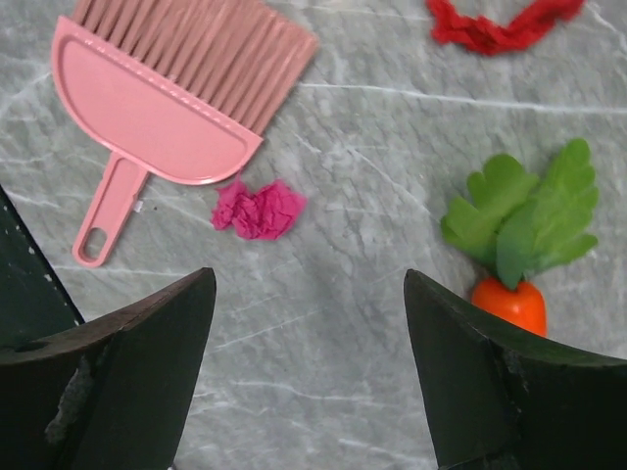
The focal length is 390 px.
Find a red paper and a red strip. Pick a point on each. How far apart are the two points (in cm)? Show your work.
Red paper: at (265, 214), depth ~ 23.5 cm
Red strip: at (482, 36), depth ~ 20.8 cm
Gap in the image plane ~ 15.5 cm
Depth gap = 23.5 - 20.8 = 2.7 cm
Straight-line distance = sqrt(gap in the image plane**2 + depth gap**2) = sqrt(15.5**2 + 2.7**2) = 15.7 cm
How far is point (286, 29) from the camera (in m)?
0.208
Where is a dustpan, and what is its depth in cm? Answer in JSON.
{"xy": [158, 129], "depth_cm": 22.3}
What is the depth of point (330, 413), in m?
0.307
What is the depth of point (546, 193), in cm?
20.1
